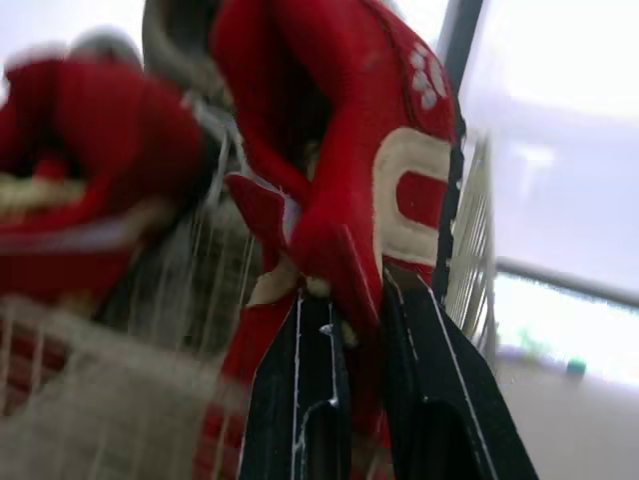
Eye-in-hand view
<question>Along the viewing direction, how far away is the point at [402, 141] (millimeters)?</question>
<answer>Around 101 millimeters.</answer>
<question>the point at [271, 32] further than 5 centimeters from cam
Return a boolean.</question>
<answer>True</answer>
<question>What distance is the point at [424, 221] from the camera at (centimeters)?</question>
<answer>Around 11 centimeters.</answer>
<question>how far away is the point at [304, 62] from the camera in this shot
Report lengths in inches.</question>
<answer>Around 4 inches.</answer>
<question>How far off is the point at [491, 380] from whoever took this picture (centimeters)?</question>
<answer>Around 6 centimeters.</answer>
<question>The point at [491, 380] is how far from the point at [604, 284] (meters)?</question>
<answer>Around 0.85 meters.</answer>
